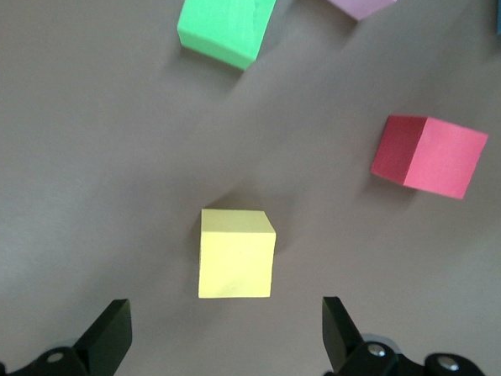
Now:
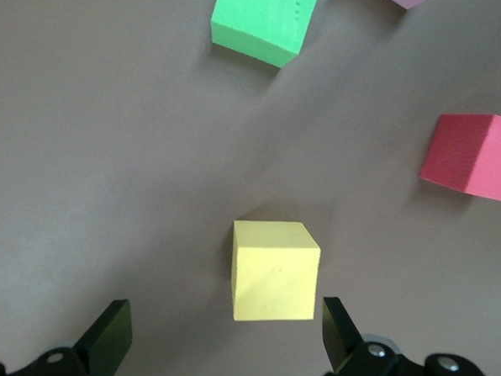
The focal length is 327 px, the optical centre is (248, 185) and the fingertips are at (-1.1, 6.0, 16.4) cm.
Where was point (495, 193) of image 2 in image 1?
[430, 186]
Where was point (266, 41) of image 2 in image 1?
[227, 47]
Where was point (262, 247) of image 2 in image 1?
[224, 232]
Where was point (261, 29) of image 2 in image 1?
[223, 36]
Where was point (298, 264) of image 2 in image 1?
[257, 247]
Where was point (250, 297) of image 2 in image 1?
[214, 277]
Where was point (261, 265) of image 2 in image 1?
[223, 248]
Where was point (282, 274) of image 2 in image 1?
[242, 256]
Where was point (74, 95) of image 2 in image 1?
[51, 90]
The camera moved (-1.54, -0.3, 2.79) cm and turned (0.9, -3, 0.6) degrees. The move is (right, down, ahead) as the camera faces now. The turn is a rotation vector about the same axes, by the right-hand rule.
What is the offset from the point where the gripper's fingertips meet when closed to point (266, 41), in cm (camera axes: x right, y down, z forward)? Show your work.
In image 1: (227, 47)
Lens distortion: small
With the camera's turn undone = (227, 47) rotated by (-0.9, 3, -0.6) degrees = (243, 53)
Disparity in x = 243 − 266 = -23 px
Pixels from centre = 243 − 248 = -5 px
Depth = (focal length × move right − pixels from centre × move ahead) / disparity = (327 × (-1.54) − (-5) × 2.79) / (-23) = (-503.58 − (-13.95)) / (-23) = -489.63 / (-23) = 21.3 cm
Right of the camera = (x − centre x) × depth / focal length = (266 − 248) × 21.3 / 327 = 1.2 cm
Down from the camera = (y − centre y) × depth / focal length = (41 − 185) × 21.3 / 327 = -9.4 cm
Offset = (right, down, depth) − fingertips = (1.2, -9.4, 21.3) − (-1.1, 6.0, 16.4) = (2.3, -15.4, 4.9) cm
Is that point where the fingertips would close? no
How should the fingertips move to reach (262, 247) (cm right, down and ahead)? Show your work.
In image 1: (224, 232)
Lens distortion: small
With the camera's turn undone = (224, 232) rotated by (-0.9, 3, -0.6) degrees = (242, 237)
Disparity in x = 242 − 262 = -20 px
Pixels from centre = 242 − 248 = -6 px
Depth = (focal length × move right − pixels from centre × move ahead) / disparity = (327 × (-1.54) − (-6) × 2.79) / (-20) = (-503.58 − (-16.74)) / (-20) = -486.84 / (-20) = 24.3 cm
Right of the camera = (x − centre x) × depth / focal length = (262 − 248) × 24.3 / 327 = 1.0 cm
Down from the camera = (y − centre y) × depth / focal length = (247 − 185) × 24.3 / 327 = 4.6 cm
Offset = (right, down, depth) − fingertips = (1.0, 4.6, 24.3) − (-1.1, 6.0, 16.4) = (2.1, -1.4, 7.9) cm
Is that point where the fingertips would close? no
